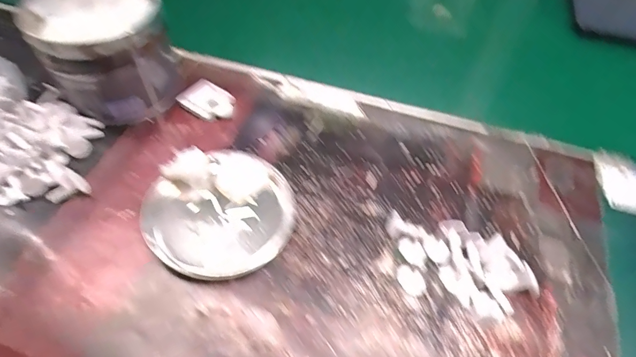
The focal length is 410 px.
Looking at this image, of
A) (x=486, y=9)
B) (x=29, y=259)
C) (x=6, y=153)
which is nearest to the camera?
(x=29, y=259)

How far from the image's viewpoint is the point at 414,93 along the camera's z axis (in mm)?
991

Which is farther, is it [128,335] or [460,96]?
[460,96]

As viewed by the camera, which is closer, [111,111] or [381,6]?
[111,111]

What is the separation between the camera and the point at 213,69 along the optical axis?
50.2cm

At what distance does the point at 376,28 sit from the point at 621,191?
0.58 meters

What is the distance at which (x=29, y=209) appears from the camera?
381mm

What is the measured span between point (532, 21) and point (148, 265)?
801 millimetres

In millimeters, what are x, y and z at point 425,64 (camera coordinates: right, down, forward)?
(248, -263, 940)

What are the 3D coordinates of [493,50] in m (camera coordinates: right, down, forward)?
(0.376, -0.274, 0.871)

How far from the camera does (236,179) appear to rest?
1.308 feet

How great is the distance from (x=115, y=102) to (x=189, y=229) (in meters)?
0.17

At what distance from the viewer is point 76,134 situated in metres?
0.41

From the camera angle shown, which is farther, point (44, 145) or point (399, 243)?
point (44, 145)

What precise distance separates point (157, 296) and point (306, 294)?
121 millimetres

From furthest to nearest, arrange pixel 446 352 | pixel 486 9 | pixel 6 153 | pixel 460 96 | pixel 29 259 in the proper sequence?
1. pixel 460 96
2. pixel 486 9
3. pixel 6 153
4. pixel 29 259
5. pixel 446 352

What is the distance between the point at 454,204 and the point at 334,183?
0.12 meters

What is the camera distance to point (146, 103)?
437 mm

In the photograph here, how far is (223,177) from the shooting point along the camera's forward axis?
0.40 m

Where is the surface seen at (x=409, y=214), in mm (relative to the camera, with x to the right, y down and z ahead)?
(87, 34, 385)

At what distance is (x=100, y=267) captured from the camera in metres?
0.35

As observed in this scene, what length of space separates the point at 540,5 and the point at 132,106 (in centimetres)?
72.9

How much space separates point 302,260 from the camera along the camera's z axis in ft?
1.16
